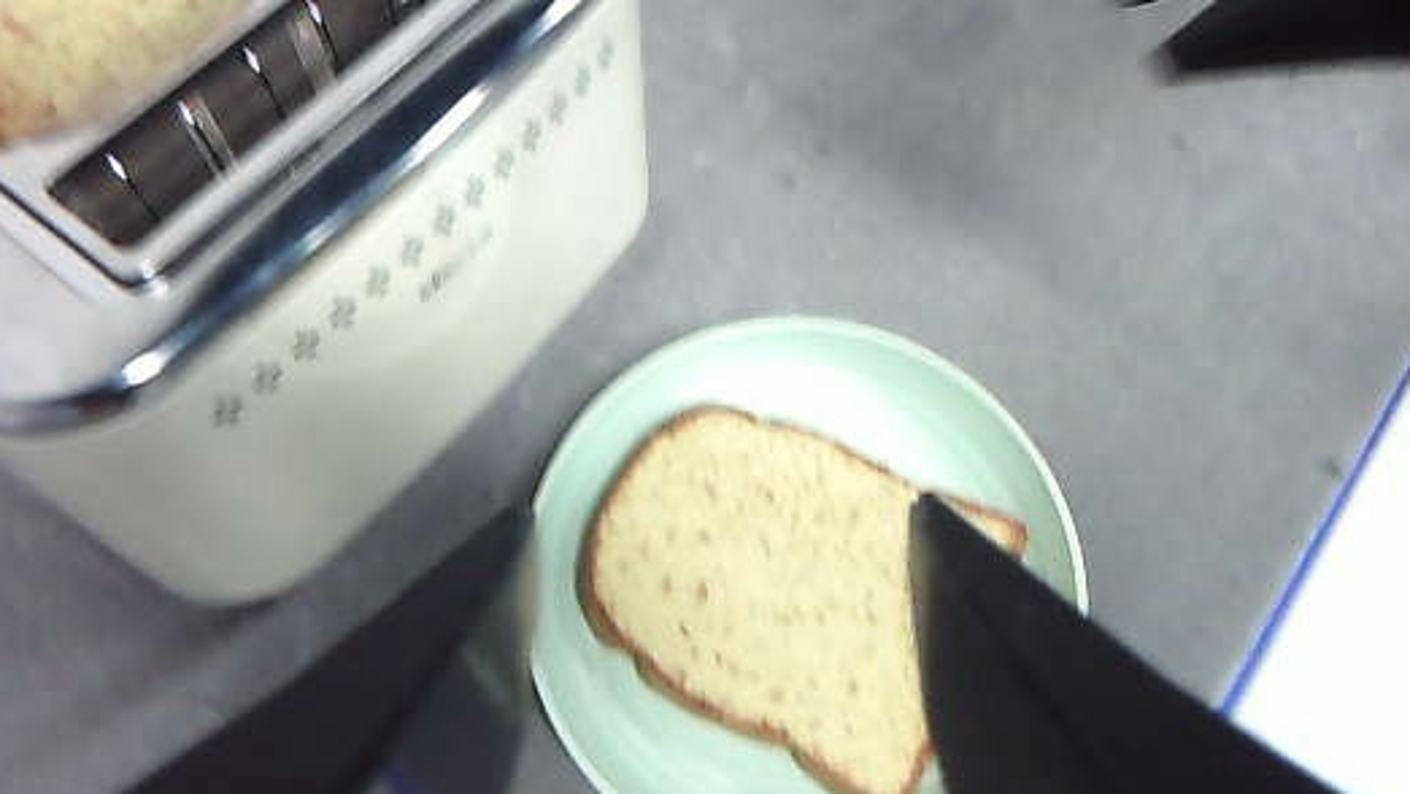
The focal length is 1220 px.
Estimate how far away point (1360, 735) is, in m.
0.440
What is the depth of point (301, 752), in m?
0.078
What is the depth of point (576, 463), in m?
0.469
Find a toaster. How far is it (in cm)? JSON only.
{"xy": [222, 306], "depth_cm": 31.7}
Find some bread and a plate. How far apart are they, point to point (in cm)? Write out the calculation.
Bread: pixel (744, 563), depth: about 43.7 cm
Plate: pixel (714, 792), depth: about 41.8 cm
Difference in the image plane: about 7.3 cm
Depth difference = 43.7 - 41.8 = 1.9 cm
Total distance = sqrt(difference in the image plane^2 + depth difference^2) = sqrt(7.3^2 + 1.9^2) = 7.5 cm
